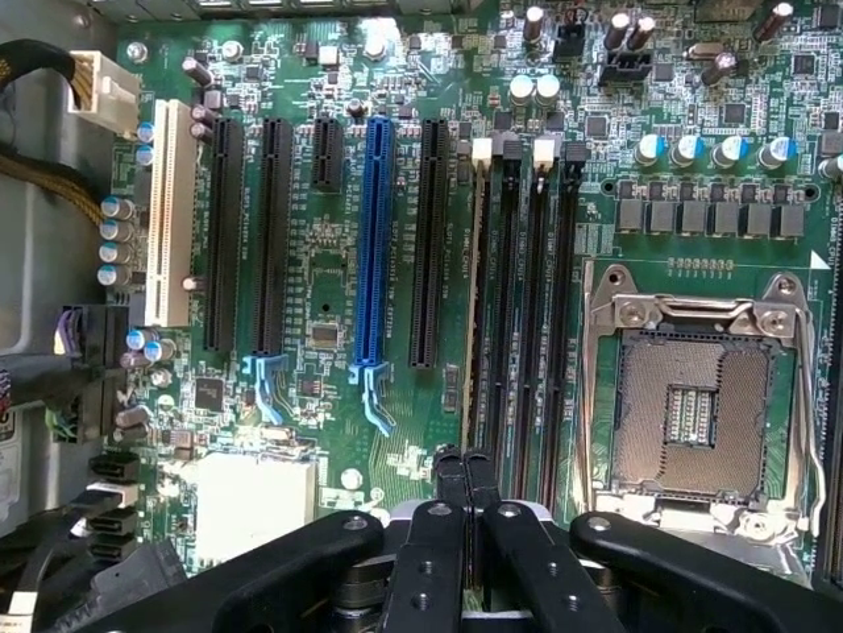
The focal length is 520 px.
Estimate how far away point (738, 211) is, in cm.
17.4
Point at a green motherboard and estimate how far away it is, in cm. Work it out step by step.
Location: (627, 289)
Edges: (195, 285), (831, 289)
Size in pixels = sqrt((831 - 195)^2 + (289 - 285)^2) = 636 px
Actual size ≈ 23.0 cm
Depth = focal length * actual size / size in pixels = 520 * 23.0 / 636 = 18.8 cm
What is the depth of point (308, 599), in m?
0.092
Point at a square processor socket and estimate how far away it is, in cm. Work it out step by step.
Location: (694, 389)
Edges: (688, 498), (701, 335)
Size in pixels = sqrt((701 - 688)^2 + (498 - 335)^2) = 164 px
Actual size ≈ 5.8 cm
Depth = focal length * actual size / size in pixels = 520 * 5.8 / 164 = 18.4 cm
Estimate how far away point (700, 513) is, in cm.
18.0
